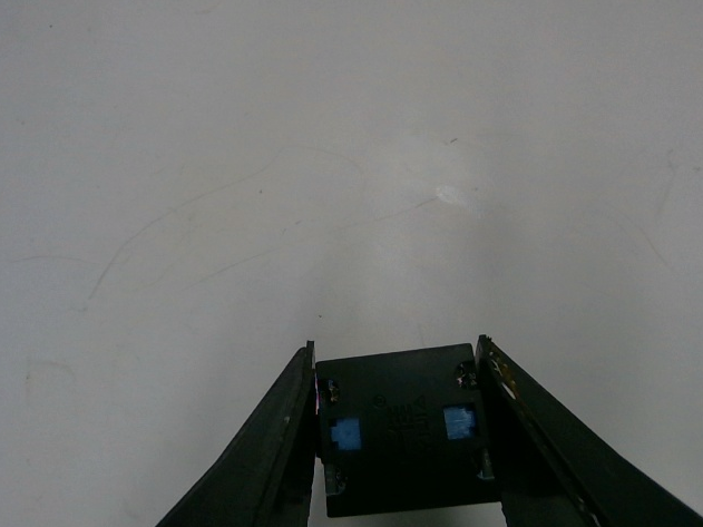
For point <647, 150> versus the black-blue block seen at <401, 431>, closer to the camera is the black-blue block seen at <401, 431>.
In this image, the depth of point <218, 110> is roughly 22.9 cm.
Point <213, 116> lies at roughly 22.7 cm from the camera.
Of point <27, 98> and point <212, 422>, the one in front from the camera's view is point <212, 422>.
